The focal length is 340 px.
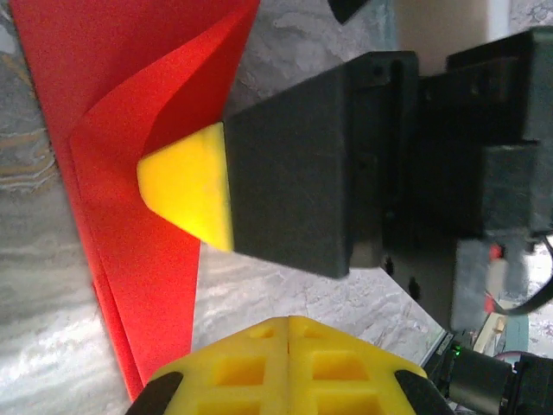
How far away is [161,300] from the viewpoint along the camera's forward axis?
12.4 centimetres

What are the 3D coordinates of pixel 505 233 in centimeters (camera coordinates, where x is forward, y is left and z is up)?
(7.3, -4.9, -0.6)

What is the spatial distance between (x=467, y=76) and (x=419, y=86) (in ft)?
0.059

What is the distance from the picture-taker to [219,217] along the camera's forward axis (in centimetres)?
9.1

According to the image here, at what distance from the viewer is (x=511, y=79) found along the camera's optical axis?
0.069 meters

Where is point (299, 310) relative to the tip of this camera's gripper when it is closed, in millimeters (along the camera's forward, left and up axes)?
(94, -9, -22)

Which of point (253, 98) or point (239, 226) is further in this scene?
point (253, 98)

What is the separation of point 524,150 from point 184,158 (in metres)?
0.080

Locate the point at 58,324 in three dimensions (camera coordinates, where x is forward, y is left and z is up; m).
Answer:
(0.101, 0.067, -0.035)

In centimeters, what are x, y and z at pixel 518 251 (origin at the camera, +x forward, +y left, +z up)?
(8.1, -5.7, -1.0)

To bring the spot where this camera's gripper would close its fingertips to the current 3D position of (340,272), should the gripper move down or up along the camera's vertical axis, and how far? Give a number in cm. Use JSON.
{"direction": "up", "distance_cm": 1.7}

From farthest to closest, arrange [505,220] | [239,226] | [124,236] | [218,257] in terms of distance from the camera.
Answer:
[218,257]
[124,236]
[239,226]
[505,220]

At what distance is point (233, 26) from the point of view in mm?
133

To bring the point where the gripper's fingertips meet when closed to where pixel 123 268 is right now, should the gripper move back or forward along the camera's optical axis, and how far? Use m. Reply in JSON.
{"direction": "forward", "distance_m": 0.020}

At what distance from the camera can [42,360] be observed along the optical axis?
9.9cm

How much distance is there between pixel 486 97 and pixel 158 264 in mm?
111

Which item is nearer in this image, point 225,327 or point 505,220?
point 505,220

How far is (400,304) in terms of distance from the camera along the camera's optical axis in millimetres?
290

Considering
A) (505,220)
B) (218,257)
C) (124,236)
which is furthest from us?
(218,257)

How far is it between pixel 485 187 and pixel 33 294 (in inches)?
4.68

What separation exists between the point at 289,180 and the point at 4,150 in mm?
74

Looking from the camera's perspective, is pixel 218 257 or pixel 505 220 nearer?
pixel 505 220

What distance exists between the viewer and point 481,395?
0.348m

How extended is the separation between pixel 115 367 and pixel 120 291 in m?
0.027

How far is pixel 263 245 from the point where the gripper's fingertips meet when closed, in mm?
25

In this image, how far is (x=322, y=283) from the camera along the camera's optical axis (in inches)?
7.89

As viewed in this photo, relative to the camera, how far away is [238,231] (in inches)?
3.63
